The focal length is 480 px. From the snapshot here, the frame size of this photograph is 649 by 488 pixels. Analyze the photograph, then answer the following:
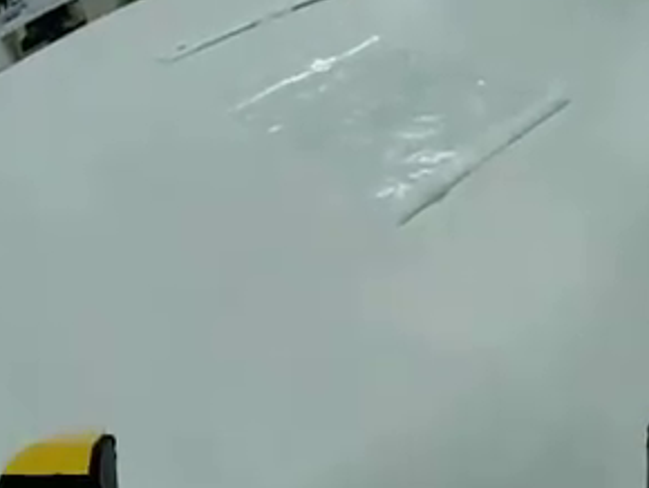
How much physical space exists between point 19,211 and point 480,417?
0.388 meters

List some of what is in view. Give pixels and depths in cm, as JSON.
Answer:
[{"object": "bag", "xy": [399, 115], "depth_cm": 32.5}]

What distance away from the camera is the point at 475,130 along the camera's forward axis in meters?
0.292

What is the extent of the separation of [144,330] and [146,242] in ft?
0.230

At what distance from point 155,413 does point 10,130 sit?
20.69 inches

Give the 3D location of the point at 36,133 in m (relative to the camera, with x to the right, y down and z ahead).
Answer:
(-0.348, -0.125, 0.481)

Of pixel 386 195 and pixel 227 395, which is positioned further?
pixel 386 195

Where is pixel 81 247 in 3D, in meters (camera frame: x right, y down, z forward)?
(-0.166, 0.004, 0.292)

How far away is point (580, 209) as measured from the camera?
224 mm

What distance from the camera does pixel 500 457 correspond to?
14.9cm

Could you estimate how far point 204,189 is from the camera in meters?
0.307

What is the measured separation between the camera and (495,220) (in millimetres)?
232

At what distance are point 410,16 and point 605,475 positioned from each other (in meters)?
0.484

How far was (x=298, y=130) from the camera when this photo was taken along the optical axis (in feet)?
1.101

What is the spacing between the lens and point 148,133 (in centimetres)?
39.1

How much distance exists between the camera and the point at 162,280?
252 mm

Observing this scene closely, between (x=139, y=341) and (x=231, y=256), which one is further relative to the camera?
(x=231, y=256)

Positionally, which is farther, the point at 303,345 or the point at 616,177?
the point at 616,177
